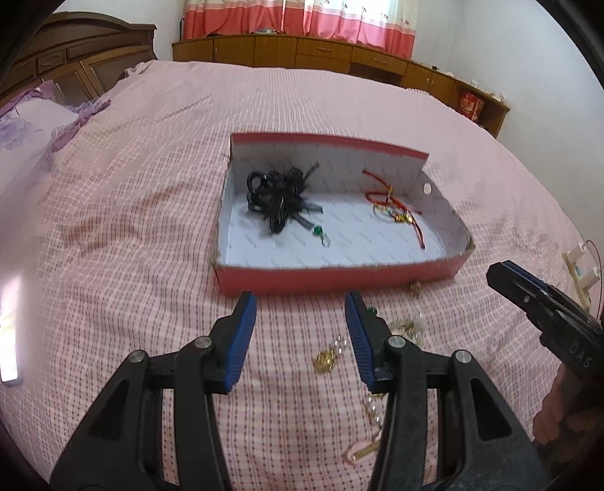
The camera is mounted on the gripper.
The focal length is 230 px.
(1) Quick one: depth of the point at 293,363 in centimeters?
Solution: about 16.3 cm
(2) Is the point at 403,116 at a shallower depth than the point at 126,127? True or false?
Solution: false
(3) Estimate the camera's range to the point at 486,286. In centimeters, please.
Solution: about 23.0 cm
